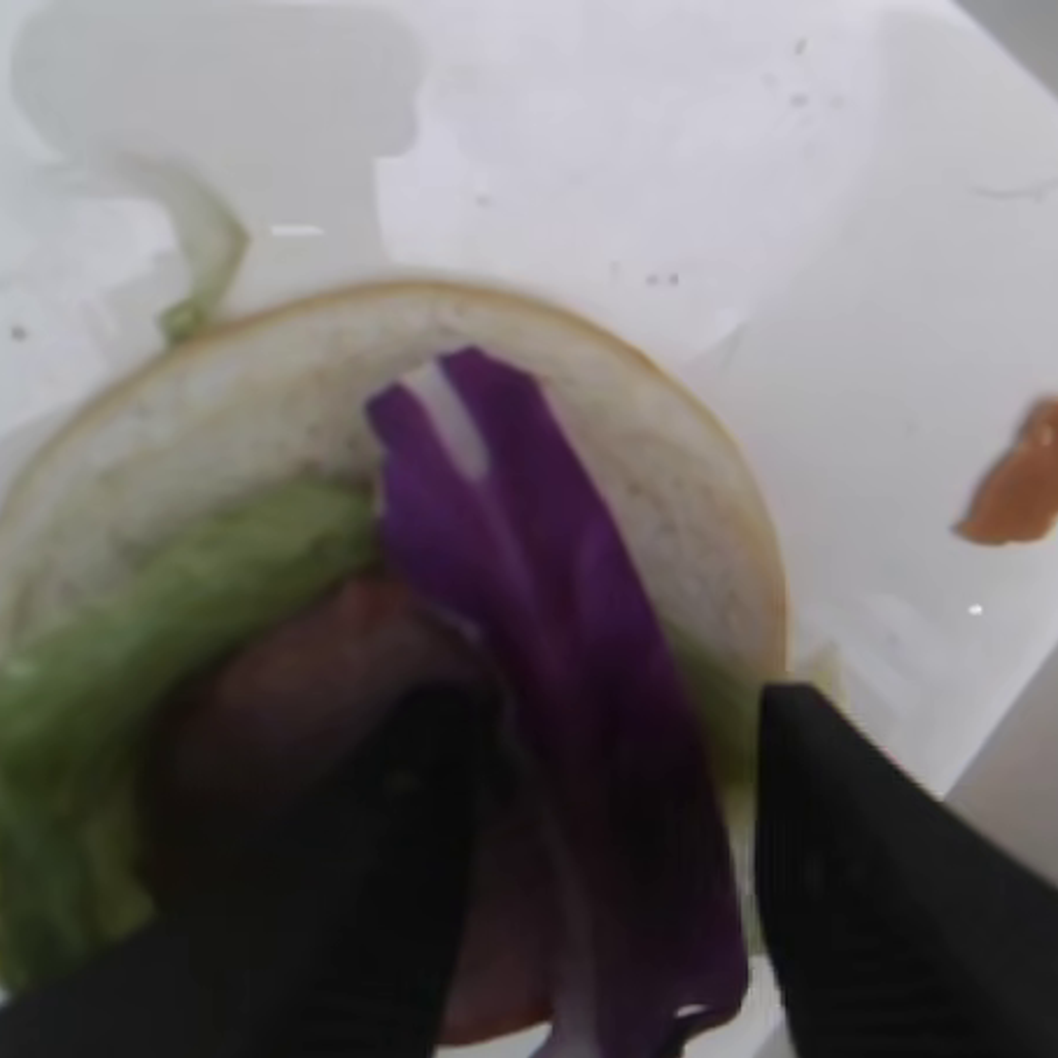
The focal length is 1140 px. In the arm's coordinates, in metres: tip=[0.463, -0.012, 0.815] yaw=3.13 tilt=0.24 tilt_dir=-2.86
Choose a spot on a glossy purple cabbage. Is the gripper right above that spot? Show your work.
Glossy purple cabbage: at (555, 772)
Going straight down, the gripper lands at: (616, 768)
Gap right in the image: about -0.008 m
Gap up in the image: about 0.006 m
Image right, in the arm's axes = (cos(yaw), sin(yaw)) = (cos(3.13), sin(3.13)) = (-1.000, 0.012)
Image up, in the arm's axes = (-sin(yaw), cos(yaw)) = (-0.012, -1.000)
Move = gap right * image right + gap up * image up = -0.008 * (-1.000, 0.012) + 0.006 * (-0.012, -1.000) = (0.008, -0.006) m
Target = tip + move = (0.463, -0.012) + (0.008, -0.006) = (0.471, -0.018) m
Distance to move = sqrt(0.008^2 + (-0.006)^2) = 0.010 m
Lined up (within 0.02 m)? 0.010 < 0.02, so yes
